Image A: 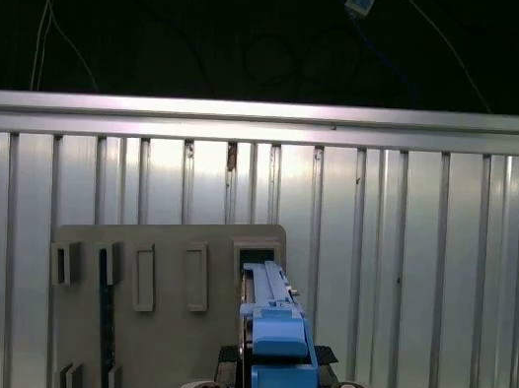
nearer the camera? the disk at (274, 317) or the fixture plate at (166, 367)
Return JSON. {"answer": "disk"}
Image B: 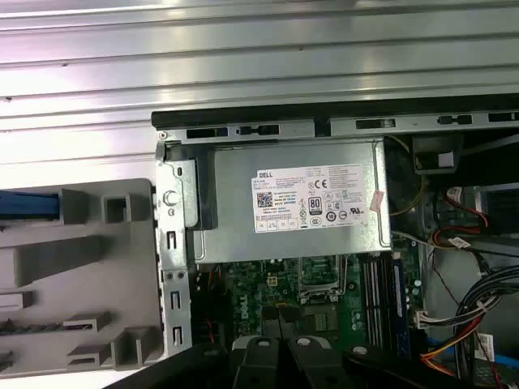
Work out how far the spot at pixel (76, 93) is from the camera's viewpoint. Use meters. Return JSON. {"answer_m": 0.380}
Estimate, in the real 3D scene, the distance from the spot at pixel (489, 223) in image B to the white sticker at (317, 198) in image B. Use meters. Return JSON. {"answer_m": 0.183}
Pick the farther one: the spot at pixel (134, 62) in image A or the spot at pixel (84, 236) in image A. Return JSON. {"answer": "spot at pixel (134, 62) in image A"}
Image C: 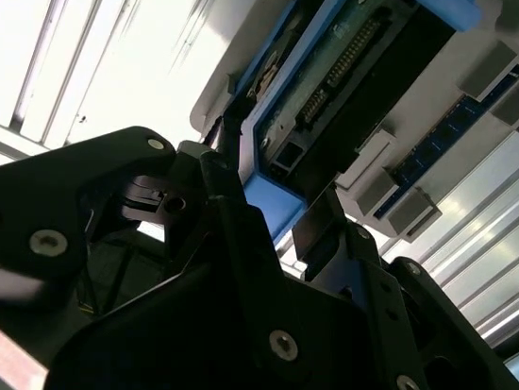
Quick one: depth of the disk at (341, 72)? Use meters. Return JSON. {"answer_m": 0.111}
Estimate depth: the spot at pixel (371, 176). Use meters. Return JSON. {"answer_m": 0.293}
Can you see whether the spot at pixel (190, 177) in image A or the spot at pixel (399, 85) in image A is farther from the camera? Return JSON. {"answer": "spot at pixel (399, 85) in image A"}
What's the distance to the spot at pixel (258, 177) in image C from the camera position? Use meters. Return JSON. {"answer_m": 0.120}
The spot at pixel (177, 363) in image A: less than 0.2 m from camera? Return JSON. {"answer": false}
